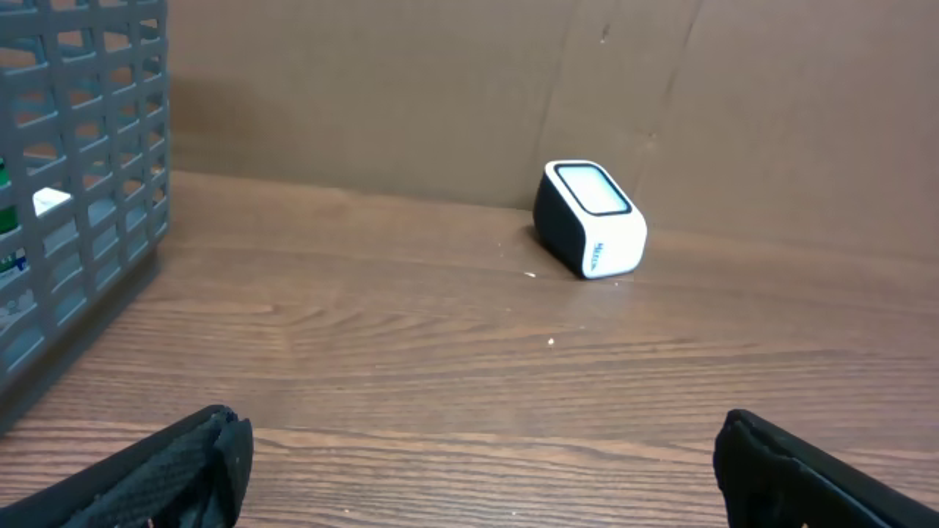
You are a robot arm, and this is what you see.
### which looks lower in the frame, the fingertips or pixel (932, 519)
pixel (932, 519)

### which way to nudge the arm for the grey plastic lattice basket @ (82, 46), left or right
left

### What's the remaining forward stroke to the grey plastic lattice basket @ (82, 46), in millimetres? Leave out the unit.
194

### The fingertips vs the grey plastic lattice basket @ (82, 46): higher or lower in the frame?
lower

